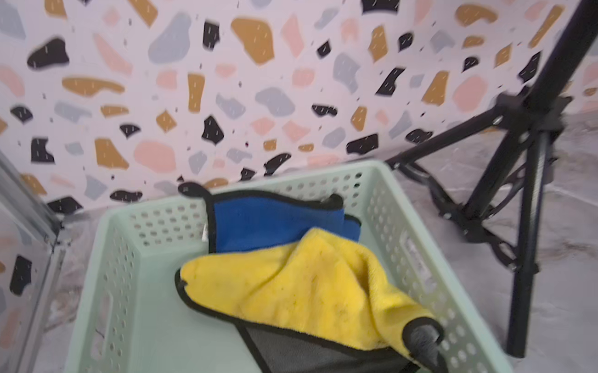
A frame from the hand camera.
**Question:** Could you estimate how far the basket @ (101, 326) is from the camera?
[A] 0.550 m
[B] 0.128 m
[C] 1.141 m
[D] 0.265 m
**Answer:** [D]

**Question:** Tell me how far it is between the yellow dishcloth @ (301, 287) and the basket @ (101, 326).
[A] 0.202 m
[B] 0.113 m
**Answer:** [A]

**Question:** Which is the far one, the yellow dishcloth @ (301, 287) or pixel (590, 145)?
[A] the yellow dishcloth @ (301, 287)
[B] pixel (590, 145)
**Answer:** [B]

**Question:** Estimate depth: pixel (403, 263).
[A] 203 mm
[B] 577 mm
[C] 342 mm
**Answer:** [C]

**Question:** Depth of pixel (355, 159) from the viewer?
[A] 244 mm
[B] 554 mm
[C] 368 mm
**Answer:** [B]

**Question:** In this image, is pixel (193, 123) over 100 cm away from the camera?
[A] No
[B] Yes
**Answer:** [A]

